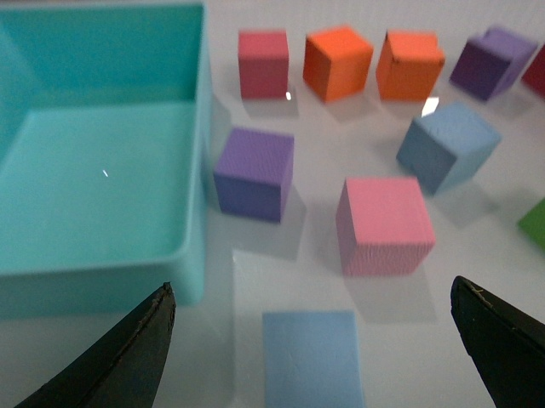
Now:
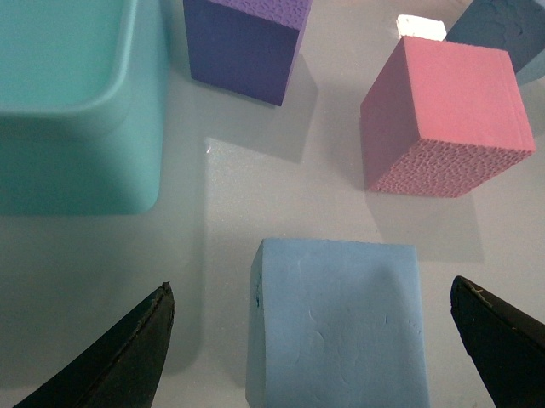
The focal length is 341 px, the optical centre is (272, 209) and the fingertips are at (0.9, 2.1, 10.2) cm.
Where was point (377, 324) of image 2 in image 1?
[330, 360]
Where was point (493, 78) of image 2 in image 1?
[406, 197]
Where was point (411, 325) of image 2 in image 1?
[352, 360]
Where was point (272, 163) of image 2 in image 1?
[276, 263]
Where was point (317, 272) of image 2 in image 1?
[293, 331]
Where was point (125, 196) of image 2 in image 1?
[184, 296]
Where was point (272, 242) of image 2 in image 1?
[267, 316]
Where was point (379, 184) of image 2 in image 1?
[349, 272]
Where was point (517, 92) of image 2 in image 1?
[422, 204]
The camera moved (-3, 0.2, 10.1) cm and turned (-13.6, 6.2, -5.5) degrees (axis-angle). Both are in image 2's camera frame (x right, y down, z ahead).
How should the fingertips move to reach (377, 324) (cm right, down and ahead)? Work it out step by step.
Match in image 1: (330, 360)
Lens distortion: small
Without the rotation = (330, 360) rotated by (13.6, -6.2, 5.5) degrees = (280, 273)
Parallax in x = 280 − 377 = -97 px
Pixels from centre = 280 − 272 = 8 px
Depth = (focal length × move right − pixels from centre × move ahead) ÷ parallax = (341 × (-3) − 8 × 10.1) ÷ (-97) = (-1023 − 80.8) ÷ (-97) = -1103.8 ÷ (-97) = 11.4 cm
Right of the camera = (x − centre x) × depth ÷ focal length = (377 − 272) × 11.4 ÷ 341 = 3.5 cm
Down from the camera = (y − centre y) × depth ÷ focal length = (324 − 209) × 11.4 ÷ 341 = 3.8 cm
From the fingertips = (right, down, depth) − fingertips = (3.5, 3.8, 11.4) − (0.9, 2.1, 10.2) = (2.6, 1.7, 1.2) cm
Would the fingertips close on that exact spot? no
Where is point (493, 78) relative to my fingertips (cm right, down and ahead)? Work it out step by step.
Match in image 1: (406, 197)
Lens distortion: small
Without the rotation = (406, 197) rotated by (13.6, -6.2, 5.5) degrees = (373, 127)
Parallax in x = 373 − 493 = -120 px
Pixels from centre = 373 − 272 = 101 px
Depth = (focal length × move right − pixels from centre × move ahead) ÷ parallax = (341 × (-3) − 101 × 10.1) ÷ (-120) = (-1023 − 1020.1) ÷ (-120) = -2043.1 ÷ (-120) = 17.0 cm
Right of the camera ≈ 11.2 cm
Down from the camera ≈ -6.6 cm
From the fingertips = (right, down, depth) − fingertips = (11.2, -6.6, 17.0) − (0.9, 2.1, 10.2) = (10.3, -8.7, 6.8) cm
Would the fingertips close on that exact spot? no
